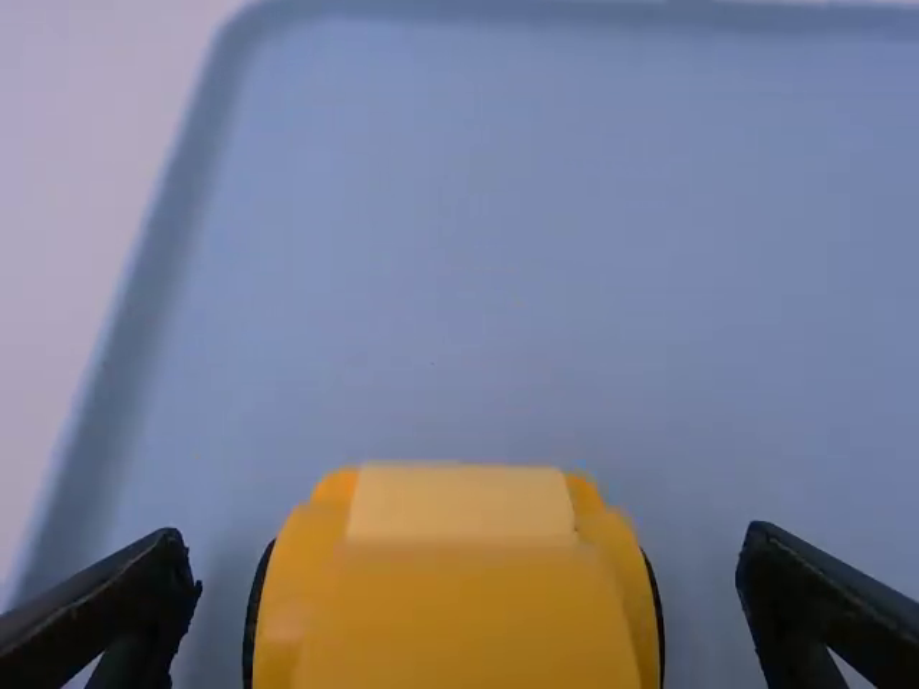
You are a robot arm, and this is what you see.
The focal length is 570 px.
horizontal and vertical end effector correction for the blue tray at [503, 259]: right 1.0 cm, then up 2.9 cm
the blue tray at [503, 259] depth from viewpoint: 15.1 cm
